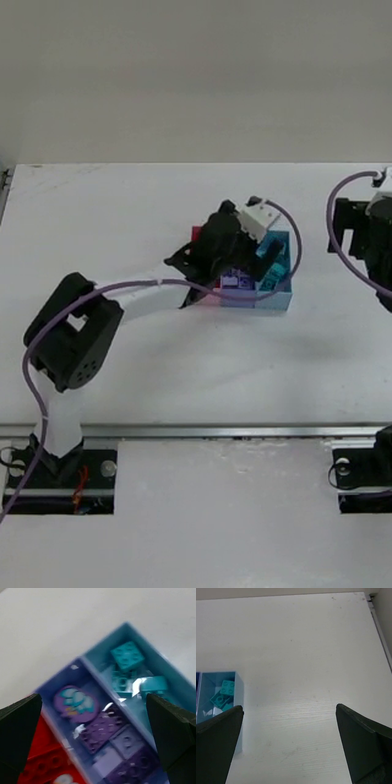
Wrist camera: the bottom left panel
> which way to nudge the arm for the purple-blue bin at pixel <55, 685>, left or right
Left, that's it.
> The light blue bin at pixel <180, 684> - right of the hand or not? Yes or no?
yes
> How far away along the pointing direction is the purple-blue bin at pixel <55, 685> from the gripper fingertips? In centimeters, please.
I'd say 6 cm.
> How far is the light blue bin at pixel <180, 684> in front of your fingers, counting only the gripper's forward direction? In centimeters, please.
Something like 4 cm.
